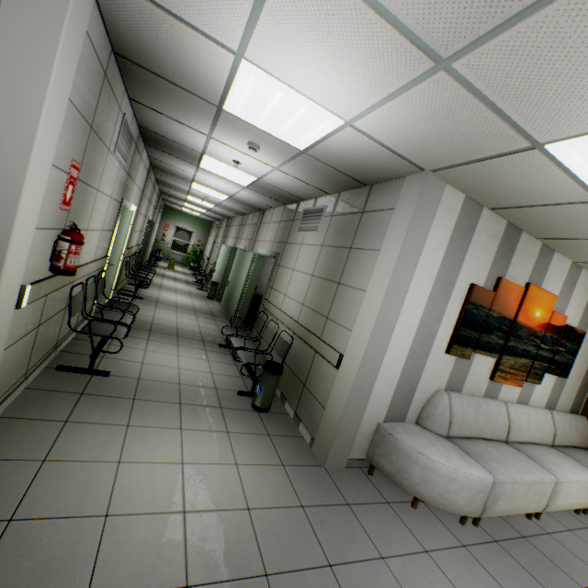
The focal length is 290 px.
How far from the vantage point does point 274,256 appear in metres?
6.50

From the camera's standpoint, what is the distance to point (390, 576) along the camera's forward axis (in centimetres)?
218

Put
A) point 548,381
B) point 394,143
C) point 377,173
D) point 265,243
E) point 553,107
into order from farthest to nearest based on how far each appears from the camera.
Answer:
1. point 265,243
2. point 548,381
3. point 377,173
4. point 394,143
5. point 553,107

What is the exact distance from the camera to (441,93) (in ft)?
6.17

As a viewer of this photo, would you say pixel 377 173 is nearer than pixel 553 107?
No

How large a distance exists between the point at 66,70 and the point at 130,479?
9.57 feet

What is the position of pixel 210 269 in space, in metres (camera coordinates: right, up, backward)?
(-3.90, 1.14, -13.78)

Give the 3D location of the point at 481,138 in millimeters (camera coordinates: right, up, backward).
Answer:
(1397, 1158, -2186)

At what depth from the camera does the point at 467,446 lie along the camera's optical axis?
11.0 ft

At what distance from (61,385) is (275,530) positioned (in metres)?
2.63

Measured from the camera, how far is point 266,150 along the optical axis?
379cm

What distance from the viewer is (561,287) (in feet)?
14.0

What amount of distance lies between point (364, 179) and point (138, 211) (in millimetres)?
5847

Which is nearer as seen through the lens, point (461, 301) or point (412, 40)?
point (412, 40)

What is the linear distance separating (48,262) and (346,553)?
3.46 meters

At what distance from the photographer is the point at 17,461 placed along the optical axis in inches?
83.4

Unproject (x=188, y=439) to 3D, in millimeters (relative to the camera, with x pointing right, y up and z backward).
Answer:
(-1050, -1454, -2936)

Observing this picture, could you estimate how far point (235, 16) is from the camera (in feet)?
5.92

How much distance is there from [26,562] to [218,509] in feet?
3.67

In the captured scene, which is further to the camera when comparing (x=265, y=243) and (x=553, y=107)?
(x=265, y=243)

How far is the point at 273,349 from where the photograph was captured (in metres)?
5.25

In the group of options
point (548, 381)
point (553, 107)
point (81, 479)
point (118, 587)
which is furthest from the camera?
point (548, 381)

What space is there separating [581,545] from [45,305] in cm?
630
